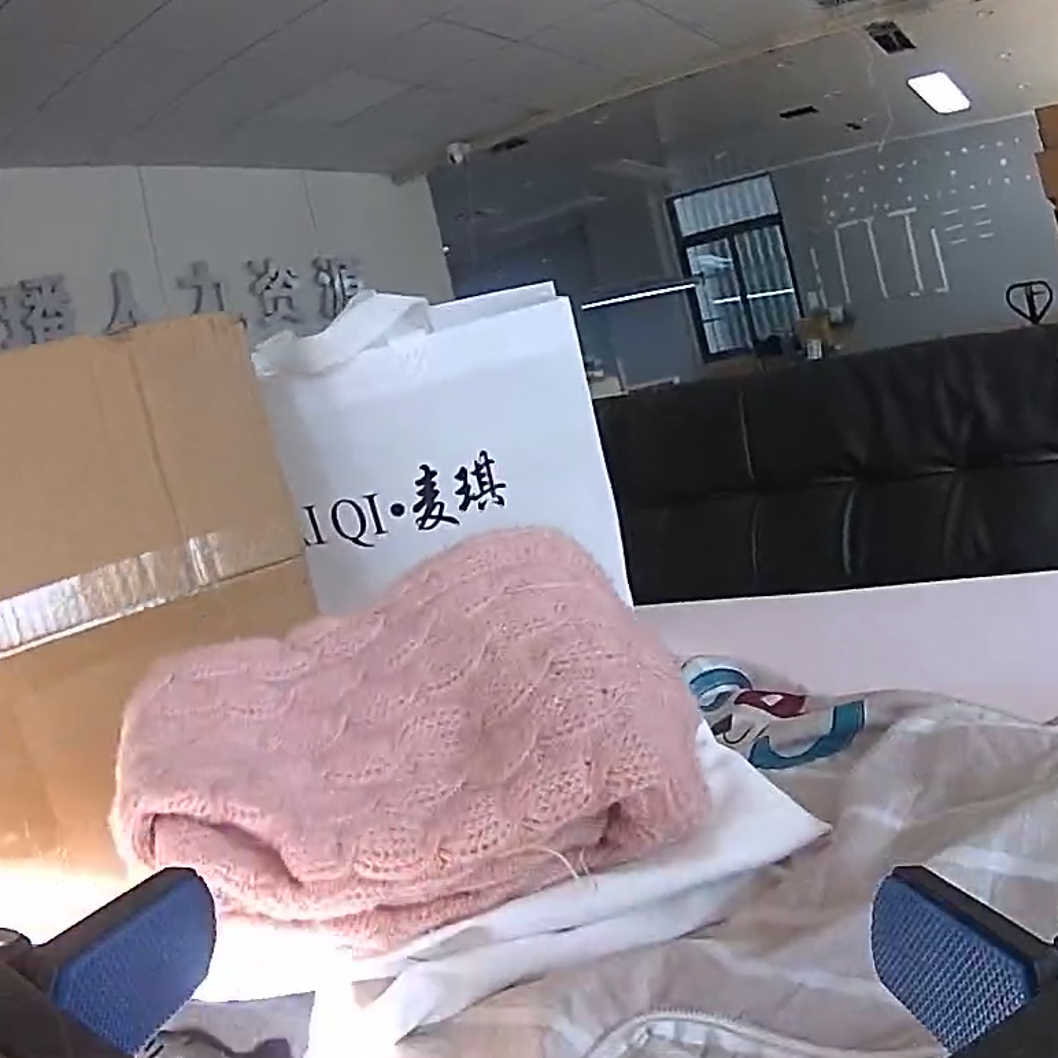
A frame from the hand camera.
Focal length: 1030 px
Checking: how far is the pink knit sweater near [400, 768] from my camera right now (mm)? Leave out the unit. 327
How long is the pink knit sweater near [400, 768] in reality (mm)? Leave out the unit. 184
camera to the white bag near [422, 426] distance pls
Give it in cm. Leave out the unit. 63
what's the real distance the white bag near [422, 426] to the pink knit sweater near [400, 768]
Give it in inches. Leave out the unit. 14
